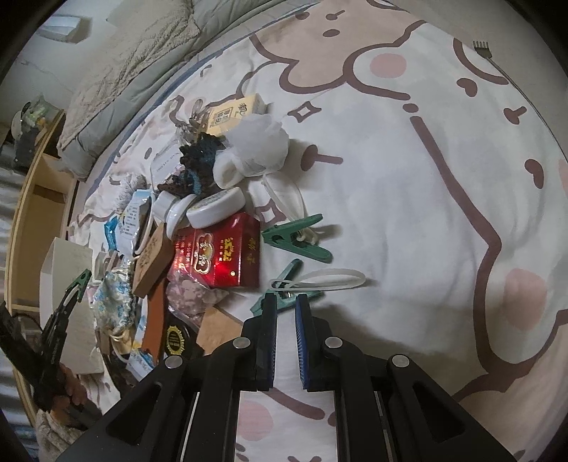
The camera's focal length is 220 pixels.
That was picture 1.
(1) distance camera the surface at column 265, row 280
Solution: 16.4 centimeters
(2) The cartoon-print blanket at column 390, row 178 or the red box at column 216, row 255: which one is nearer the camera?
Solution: The cartoon-print blanket
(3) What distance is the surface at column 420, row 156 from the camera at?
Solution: 12.6 centimeters
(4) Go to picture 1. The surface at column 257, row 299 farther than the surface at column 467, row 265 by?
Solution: 6.1 centimeters
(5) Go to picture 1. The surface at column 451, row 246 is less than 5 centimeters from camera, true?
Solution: Nope
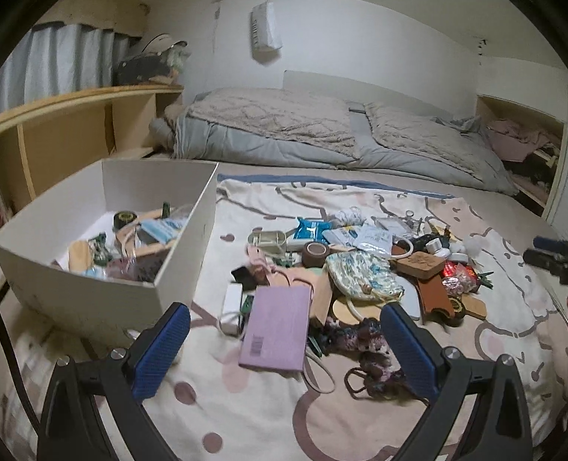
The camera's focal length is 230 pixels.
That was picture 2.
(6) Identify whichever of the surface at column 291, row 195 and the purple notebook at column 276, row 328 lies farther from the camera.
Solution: The surface at column 291, row 195
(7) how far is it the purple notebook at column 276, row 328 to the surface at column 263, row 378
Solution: 5.4 centimeters
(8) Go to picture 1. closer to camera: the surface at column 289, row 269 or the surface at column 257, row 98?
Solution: The surface at column 289, row 269
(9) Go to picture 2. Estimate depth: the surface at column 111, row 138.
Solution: 79.1 centimeters
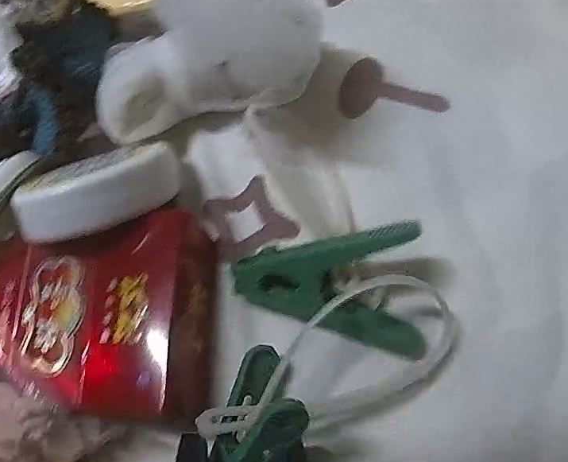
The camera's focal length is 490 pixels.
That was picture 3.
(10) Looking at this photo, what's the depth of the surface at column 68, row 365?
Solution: 11.5 centimeters
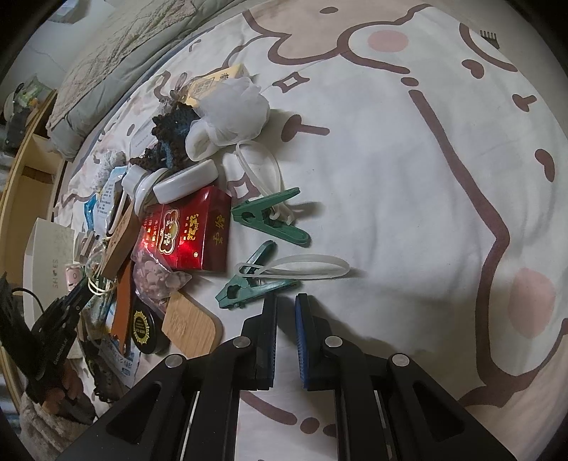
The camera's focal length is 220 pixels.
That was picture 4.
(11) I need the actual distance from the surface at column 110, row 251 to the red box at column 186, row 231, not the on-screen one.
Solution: 11.1 centimeters
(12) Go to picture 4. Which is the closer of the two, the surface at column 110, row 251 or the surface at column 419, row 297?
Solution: The surface at column 419, row 297
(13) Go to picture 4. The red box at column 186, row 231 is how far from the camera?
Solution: 13.4 centimeters
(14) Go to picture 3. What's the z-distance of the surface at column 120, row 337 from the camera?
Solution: 11.6 centimeters
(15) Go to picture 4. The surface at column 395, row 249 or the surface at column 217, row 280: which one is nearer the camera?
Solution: The surface at column 395, row 249
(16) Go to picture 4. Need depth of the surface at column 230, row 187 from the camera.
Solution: 15.3 centimeters
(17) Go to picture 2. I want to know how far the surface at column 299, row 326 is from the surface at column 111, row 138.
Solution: 114.5 centimeters
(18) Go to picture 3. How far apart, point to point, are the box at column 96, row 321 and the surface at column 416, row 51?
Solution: 13.0 centimeters
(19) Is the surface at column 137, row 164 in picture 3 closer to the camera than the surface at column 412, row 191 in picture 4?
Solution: Nope
